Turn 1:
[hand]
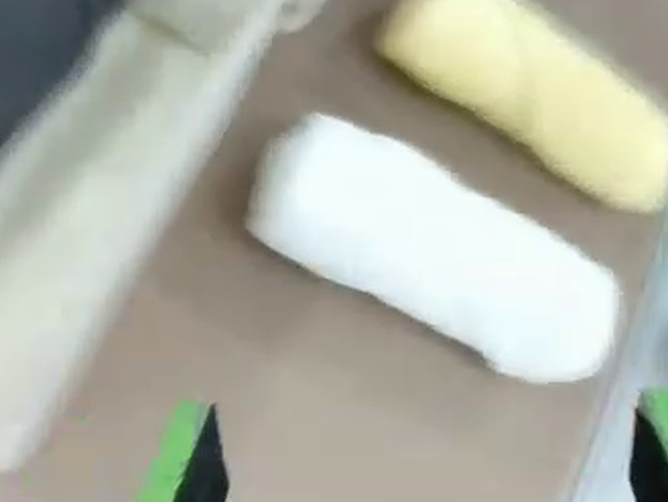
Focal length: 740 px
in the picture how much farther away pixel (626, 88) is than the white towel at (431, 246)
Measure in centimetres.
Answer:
About 8.1 cm
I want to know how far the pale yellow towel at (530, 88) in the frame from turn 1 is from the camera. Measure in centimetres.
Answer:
About 44.5 cm
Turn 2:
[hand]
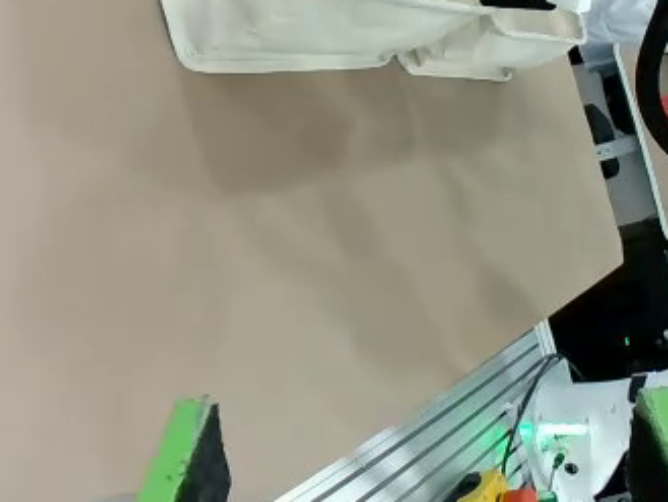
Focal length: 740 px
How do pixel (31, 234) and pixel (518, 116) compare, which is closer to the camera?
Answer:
Pixel (31, 234)
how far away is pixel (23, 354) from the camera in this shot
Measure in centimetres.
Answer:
About 38.6 cm
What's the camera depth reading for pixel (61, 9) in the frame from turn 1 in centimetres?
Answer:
About 34.3 cm
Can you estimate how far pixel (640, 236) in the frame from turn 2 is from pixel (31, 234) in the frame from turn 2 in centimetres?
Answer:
About 190.8 cm
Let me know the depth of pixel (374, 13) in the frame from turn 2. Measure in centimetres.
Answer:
About 51.3 cm
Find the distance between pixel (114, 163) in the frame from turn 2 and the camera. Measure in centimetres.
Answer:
About 46.0 cm
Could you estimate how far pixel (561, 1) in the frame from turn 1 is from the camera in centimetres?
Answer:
About 55.6 cm
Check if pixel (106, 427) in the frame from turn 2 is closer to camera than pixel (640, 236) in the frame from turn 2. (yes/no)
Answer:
Yes
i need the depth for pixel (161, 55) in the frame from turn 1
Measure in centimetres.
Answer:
About 42.5 cm
